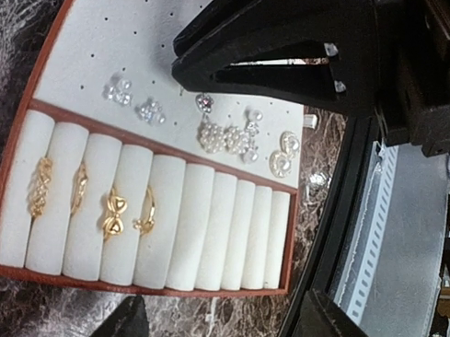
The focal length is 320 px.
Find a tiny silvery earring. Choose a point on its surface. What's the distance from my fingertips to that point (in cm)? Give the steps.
Where the fingertips would meet: pixel (226, 309), depth ≈ 9.2 cm
Tiny silvery earring: pixel (149, 112), depth ≈ 12.8 cm
Forward = object depth - fingertip depth = 12.8 - 9.2 = 3.6 cm
Right of the fingertips ≈ -3.1 cm
Down from the fingertips ≈ -6.6 cm
Distance = √(forward² + right² + down²) = √(3.6² + (-3.1)² + (-6.6)²) = 8.1 cm
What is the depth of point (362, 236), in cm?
27.4
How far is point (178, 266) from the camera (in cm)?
12.8
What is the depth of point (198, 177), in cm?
13.9
